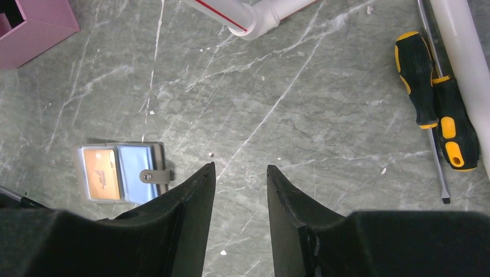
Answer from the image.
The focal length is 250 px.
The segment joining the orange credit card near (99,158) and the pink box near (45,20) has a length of 20.5 cm.
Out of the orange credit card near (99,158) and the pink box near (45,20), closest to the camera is the pink box.
